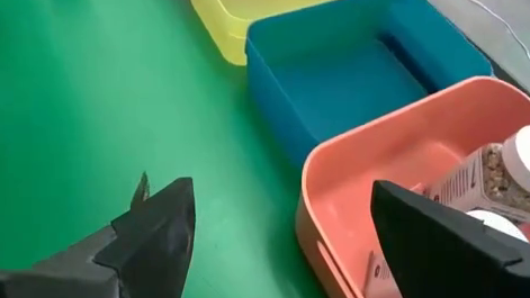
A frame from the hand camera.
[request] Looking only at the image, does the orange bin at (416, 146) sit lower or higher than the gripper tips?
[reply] Higher
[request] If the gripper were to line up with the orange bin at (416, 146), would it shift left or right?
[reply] Right
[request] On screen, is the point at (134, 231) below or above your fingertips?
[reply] Below
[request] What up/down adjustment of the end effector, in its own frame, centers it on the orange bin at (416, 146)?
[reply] Down by 7.1cm
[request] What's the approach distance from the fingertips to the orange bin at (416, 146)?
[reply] 20.4cm
